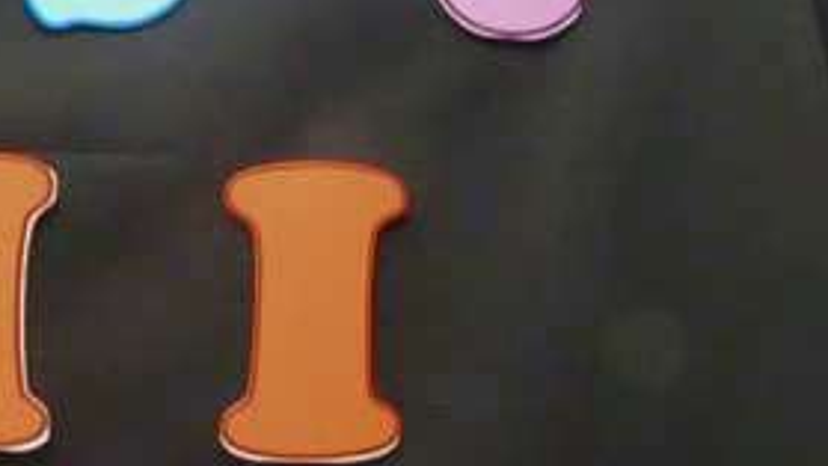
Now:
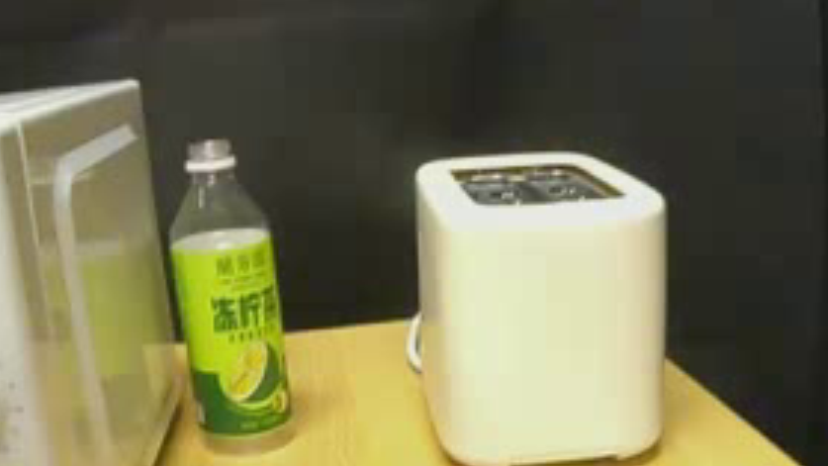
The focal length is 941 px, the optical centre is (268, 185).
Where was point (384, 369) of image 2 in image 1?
out of view
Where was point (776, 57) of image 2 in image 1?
out of view
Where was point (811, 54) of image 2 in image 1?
out of view
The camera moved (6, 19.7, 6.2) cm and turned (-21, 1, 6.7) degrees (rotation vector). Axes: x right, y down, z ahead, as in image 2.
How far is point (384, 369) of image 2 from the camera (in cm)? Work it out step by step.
In image 1: out of view, so can't triangulate
Estimated depth ≈ 67.6 cm
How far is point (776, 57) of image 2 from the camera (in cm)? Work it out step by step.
In image 1: out of view, so can't triangulate
Estimated depth ≈ 74.7 cm
